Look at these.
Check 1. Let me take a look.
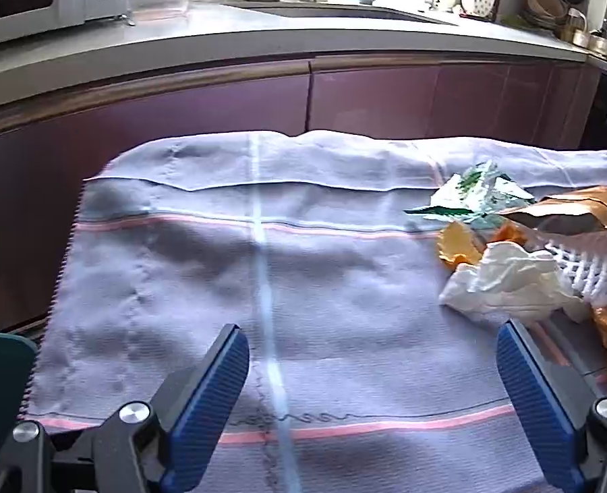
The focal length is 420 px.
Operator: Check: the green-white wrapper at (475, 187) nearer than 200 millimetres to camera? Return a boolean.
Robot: false
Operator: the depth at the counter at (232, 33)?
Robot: In camera coordinates, the counter at (232, 33) has a depth of 518 millimetres.
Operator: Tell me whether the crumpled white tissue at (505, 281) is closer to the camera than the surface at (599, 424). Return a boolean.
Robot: false
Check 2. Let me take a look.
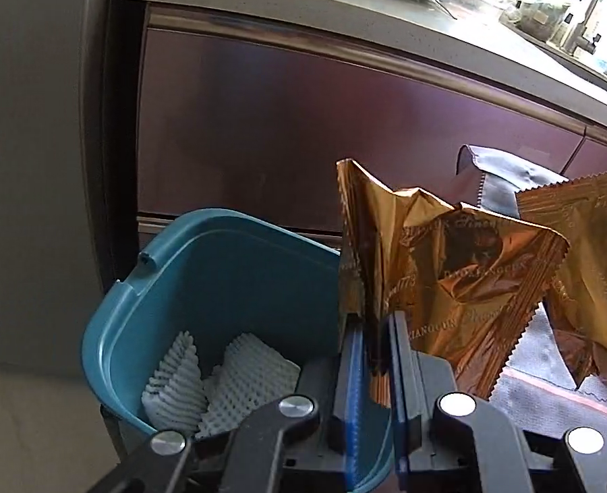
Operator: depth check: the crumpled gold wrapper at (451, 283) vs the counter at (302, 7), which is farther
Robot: Of the crumpled gold wrapper at (451, 283) and the counter at (302, 7), the camera is farther from the counter.
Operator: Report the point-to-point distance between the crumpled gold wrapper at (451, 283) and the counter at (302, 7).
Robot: In the real scene, the crumpled gold wrapper at (451, 283) and the counter at (302, 7) are separated by 415 millimetres, point to point.
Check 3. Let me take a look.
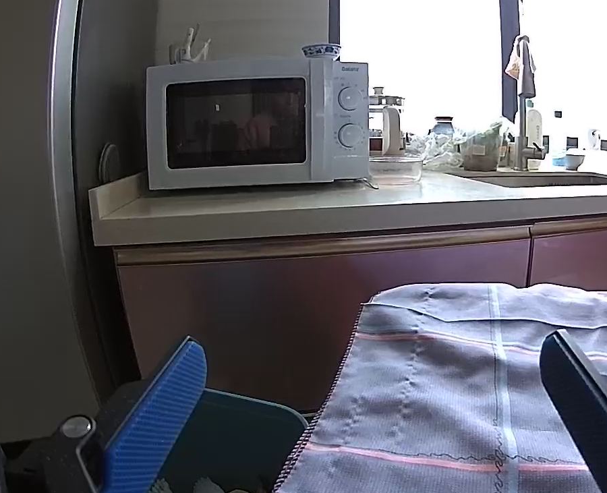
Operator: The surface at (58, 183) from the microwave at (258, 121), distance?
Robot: The vector from the surface at (58, 183) to the microwave at (258, 121) has a length of 406 millimetres.
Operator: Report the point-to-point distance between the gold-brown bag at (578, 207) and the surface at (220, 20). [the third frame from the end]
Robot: A straight line from the gold-brown bag at (578, 207) to the surface at (220, 20) would be 621 millimetres long.
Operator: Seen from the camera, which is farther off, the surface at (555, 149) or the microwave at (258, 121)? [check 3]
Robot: Of the surface at (555, 149) and the microwave at (258, 121), the more distant from the viewpoint is the surface at (555, 149).
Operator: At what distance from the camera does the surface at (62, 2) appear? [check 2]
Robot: The surface at (62, 2) is at a depth of 302 millimetres.
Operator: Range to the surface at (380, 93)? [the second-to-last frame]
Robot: From where the picture was taken, the surface at (380, 93) is about 519 millimetres away.
